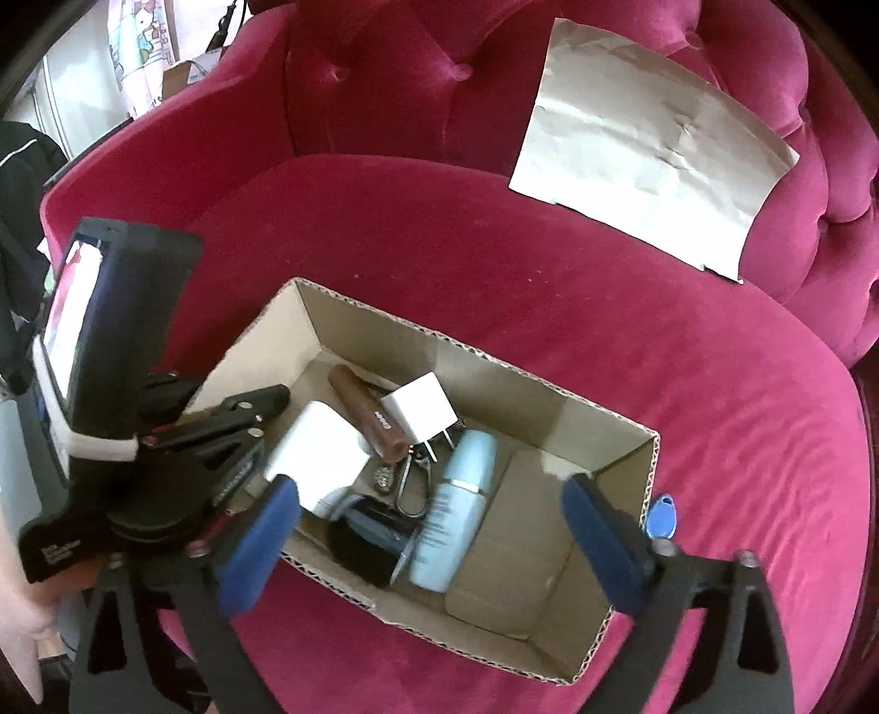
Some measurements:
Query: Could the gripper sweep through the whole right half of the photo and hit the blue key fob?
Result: Yes
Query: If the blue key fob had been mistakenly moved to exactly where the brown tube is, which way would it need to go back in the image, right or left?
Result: Right
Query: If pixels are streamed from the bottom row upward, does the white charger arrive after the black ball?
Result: Yes
